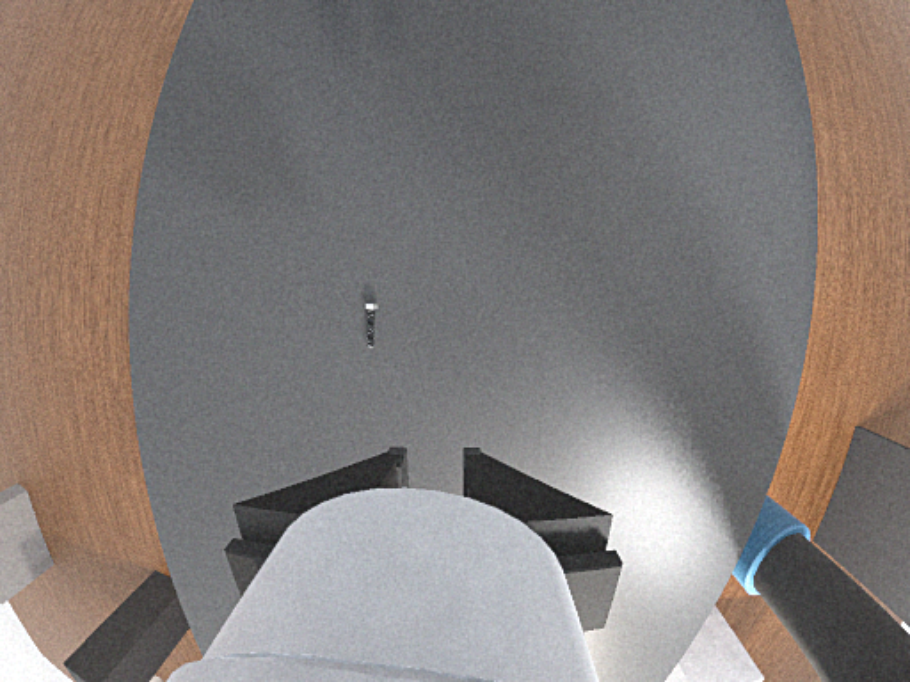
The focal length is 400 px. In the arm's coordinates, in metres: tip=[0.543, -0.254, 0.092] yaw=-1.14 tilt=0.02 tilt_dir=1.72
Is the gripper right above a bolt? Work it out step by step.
Bolt: pixel (370, 322)
Going straight down, the gripper lands at: (449, 387)
Offset right in the image: about -0.051 m
Offset up in the image: about 0.043 m
Image right, in the arm's axes = (cos(yaw), sin(yaw)) = (cos(-1.14), sin(-1.14)) = (0.418, -0.909)
Image up, in the arm's axes = (-sin(yaw), cos(yaw)) = (0.909, 0.418)
Move = offset right * image right + offset up * image up = -0.051 * (0.418, -0.909) + 0.043 * (0.909, 0.418) = (0.018, 0.064) m
New position = tip + move = (0.543, -0.254) + (0.018, 0.064) = (0.561, -0.190) m
Length of the move = sqrt(0.018^2 + 0.064^2) = 0.066 m
Lined up (within 0.02 m)? 0.066 >= 0.02, so no
